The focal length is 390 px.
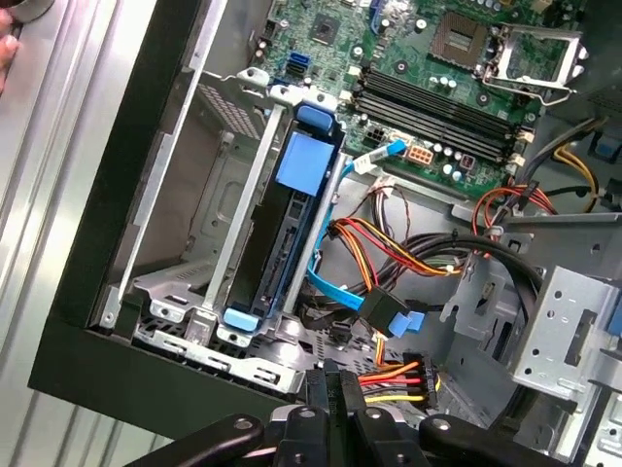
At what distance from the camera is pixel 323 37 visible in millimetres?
326

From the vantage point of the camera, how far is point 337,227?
1.017ft

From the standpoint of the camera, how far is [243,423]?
101mm

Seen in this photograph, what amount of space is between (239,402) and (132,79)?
15.5 cm

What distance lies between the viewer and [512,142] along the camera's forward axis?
318mm

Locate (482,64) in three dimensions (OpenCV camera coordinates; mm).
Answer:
(147, -149, 327)

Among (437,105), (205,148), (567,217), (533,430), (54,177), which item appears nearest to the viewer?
(533,430)

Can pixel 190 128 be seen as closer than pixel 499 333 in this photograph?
Yes

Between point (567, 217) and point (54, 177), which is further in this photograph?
point (54, 177)

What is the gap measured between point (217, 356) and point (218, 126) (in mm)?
199

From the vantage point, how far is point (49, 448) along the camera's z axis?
35.8 cm

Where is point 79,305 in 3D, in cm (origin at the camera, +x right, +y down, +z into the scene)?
(-10.7, 3.1, 17.5)

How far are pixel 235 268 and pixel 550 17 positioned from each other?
1.124 feet

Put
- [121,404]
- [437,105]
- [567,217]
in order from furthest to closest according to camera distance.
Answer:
1. [437,105]
2. [567,217]
3. [121,404]

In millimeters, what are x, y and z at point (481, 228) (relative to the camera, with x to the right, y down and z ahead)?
(151, -9, 339)

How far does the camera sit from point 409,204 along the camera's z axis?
1.124ft

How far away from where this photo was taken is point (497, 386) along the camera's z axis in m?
0.256

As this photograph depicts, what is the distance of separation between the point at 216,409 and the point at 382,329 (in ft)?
0.298

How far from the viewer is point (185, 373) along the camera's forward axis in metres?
0.177

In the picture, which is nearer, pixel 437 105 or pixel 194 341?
pixel 194 341

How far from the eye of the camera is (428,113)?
1.077 ft

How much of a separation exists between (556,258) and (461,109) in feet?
0.488

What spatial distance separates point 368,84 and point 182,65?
190mm
